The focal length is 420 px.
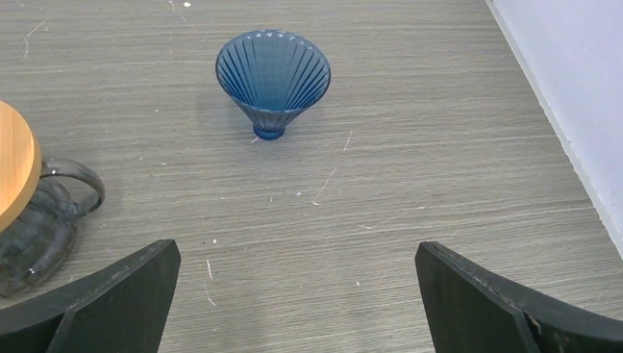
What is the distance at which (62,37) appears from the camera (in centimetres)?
44.5

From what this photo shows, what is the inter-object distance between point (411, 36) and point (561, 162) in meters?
0.224

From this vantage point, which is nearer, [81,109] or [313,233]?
[313,233]

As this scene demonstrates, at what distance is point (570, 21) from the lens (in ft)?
1.631

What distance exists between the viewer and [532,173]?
16.96 inches

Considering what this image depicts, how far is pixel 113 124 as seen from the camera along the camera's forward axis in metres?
0.395

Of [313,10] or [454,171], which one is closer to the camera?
[454,171]

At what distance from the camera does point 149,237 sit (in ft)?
1.116

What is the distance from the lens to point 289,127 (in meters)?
0.419

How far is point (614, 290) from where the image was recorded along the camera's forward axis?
1.217ft

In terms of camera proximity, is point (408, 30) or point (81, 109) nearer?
point (81, 109)

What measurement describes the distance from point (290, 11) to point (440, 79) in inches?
7.75

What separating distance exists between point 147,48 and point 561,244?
1.519 ft

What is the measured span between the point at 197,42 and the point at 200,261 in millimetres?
256

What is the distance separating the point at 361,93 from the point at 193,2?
23.0cm

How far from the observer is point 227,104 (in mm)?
426

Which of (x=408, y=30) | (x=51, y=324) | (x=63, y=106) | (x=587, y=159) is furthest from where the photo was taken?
(x=408, y=30)

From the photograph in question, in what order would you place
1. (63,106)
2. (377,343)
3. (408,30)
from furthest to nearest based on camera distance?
1. (408,30)
2. (63,106)
3. (377,343)

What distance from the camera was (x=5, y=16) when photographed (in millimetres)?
449

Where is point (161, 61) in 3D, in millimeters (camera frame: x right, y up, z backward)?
(-160, 122, -446)

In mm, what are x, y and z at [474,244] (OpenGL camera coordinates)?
(148, -62, -377)

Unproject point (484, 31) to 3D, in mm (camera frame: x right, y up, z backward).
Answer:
(219, 184, -543)

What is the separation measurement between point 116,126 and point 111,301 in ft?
1.104
